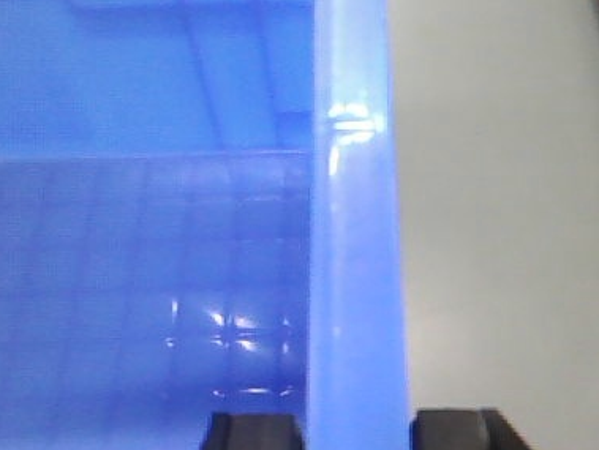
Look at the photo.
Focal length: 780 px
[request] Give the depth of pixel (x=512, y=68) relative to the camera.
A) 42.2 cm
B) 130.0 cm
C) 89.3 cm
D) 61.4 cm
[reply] B)
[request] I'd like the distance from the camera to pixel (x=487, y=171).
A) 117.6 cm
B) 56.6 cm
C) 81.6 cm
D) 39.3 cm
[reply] A)
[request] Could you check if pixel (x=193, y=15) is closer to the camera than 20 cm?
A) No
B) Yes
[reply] A)
